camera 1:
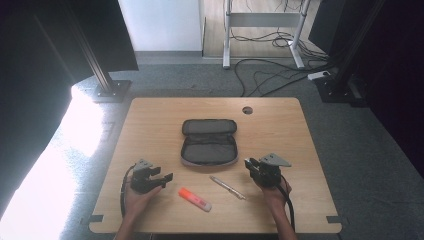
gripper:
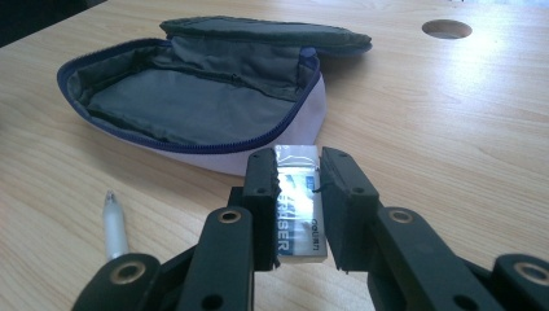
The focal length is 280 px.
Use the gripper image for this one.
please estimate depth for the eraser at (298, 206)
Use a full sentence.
The eraser at (298, 206) is at a depth of 9.2 cm.

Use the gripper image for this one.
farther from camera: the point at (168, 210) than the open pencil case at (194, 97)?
Nope.

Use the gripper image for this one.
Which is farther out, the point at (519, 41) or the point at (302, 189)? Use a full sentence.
Looking at the point at (519, 41) and the point at (302, 189), the one further back is the point at (519, 41).

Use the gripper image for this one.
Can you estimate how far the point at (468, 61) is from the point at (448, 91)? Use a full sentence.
The point at (468, 61) lies at a distance from the point at (448, 91) of about 5.7 cm.

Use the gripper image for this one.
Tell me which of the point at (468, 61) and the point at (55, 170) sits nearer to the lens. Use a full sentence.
Of the point at (468, 61) and the point at (55, 170), the shallower in depth is the point at (55, 170).

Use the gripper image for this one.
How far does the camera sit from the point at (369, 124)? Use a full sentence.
From the lens, the point at (369, 124) is about 22.0 cm away.

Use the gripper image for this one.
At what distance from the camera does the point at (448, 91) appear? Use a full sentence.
The point at (448, 91) lies at roughly 23.9 cm from the camera.

